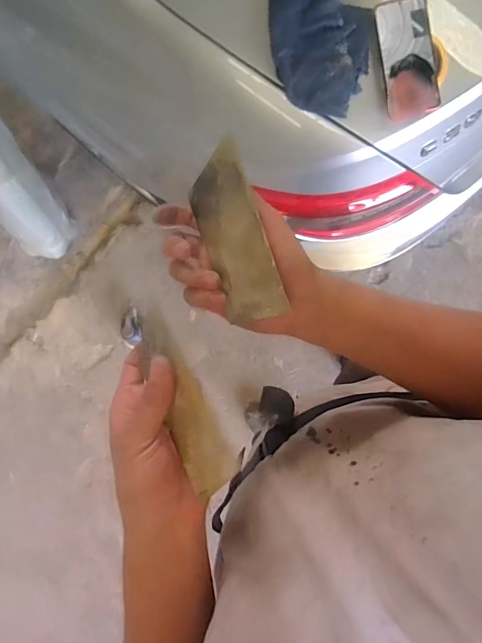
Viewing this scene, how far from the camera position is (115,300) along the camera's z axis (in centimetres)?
161.8

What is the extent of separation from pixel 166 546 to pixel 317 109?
0.571 meters

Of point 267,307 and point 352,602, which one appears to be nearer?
point 352,602

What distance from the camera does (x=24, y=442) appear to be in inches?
64.62

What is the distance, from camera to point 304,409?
46.8 centimetres

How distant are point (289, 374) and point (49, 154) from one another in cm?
143.4

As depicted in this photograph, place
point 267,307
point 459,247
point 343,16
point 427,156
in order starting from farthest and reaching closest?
point 459,247 → point 427,156 → point 343,16 → point 267,307

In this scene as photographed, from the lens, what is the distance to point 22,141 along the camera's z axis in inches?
66.35

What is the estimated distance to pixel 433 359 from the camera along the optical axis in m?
0.341

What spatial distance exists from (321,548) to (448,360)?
0.181m

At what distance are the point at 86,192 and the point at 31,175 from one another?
0.387 metres

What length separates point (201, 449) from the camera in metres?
1.553

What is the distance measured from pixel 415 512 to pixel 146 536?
0.184 meters

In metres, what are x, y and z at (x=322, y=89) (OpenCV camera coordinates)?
(0.120, -0.343, 0.540)

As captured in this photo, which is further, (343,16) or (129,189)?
(129,189)

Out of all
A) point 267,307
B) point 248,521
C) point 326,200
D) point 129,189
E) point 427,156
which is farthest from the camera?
point 129,189

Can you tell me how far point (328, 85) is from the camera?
53.6 cm

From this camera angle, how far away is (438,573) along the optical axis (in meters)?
0.213

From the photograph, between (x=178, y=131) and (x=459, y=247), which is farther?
(x=459, y=247)

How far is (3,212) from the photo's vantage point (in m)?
1.358

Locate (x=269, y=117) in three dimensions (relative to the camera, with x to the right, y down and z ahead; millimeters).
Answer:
(55, -385, 698)

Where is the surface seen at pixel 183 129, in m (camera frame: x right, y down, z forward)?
(-0.127, -0.431, 0.835)

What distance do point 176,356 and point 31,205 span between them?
0.752 m
